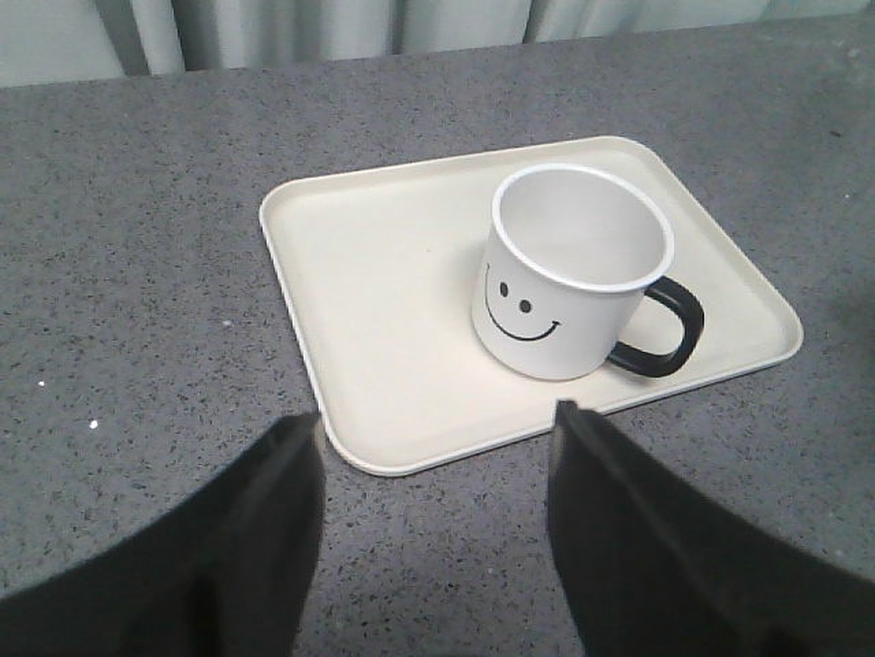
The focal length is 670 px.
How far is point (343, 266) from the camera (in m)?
0.41
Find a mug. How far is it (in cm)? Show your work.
Position in the image: (581, 242)
Opposite edges: (587, 167), (587, 372)
Apparent size = 372 - 167 = 205 px
Physical size ≈ 11.1 cm
Depth = focal length · physical size / apparent size = 670 · 11.1 / 205 = 36.3 cm
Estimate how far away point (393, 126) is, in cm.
51.7
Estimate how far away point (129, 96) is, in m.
0.49
